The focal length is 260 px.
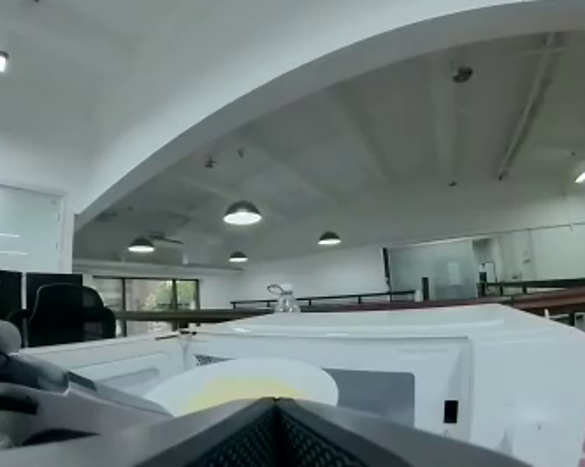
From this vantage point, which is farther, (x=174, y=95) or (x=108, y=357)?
(x=174, y=95)

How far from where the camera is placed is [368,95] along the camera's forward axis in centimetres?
318.5

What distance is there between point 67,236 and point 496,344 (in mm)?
3624

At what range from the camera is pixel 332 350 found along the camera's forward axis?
0.782 feet

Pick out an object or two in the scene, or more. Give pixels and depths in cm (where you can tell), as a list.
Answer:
- plate (239, 387)
- microwave (420, 357): 20.1 cm

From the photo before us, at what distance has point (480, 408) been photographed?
14.8 cm

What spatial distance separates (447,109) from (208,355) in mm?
4192

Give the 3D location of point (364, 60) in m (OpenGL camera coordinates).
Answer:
(0.355, 0.863, -1.211)

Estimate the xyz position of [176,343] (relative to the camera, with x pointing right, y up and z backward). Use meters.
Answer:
(-0.154, -0.142, -0.310)

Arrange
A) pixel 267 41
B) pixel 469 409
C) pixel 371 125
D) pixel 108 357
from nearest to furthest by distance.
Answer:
pixel 469 409 < pixel 108 357 < pixel 267 41 < pixel 371 125

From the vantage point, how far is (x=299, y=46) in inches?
51.18

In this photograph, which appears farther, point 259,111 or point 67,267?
point 67,267

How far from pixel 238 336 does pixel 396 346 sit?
17.9 centimetres

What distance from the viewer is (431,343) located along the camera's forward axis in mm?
199

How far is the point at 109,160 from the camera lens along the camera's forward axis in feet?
7.892

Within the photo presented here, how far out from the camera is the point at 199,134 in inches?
66.69

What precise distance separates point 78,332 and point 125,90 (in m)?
2.778

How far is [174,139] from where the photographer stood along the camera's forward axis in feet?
5.629
